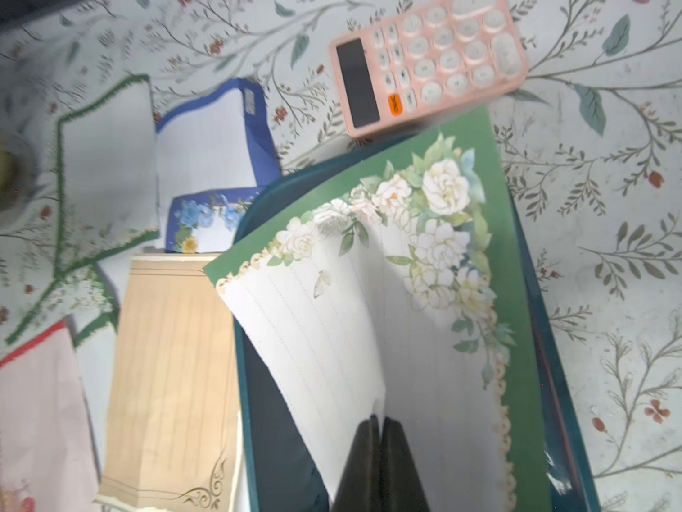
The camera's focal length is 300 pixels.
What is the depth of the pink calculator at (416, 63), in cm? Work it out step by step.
Actual span: about 13.9 cm
Opposite edges: (338, 88), (517, 33)
Apparent span = sqrt((517 - 338)^2 + (88 - 33)^2) = 187 px
Distance = focal length * actual span / apparent span = 300 * 13.9 / 187 = 22.3 cm
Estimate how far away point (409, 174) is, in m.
0.11
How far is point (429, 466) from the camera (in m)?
0.10
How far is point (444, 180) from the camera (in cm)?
10.4
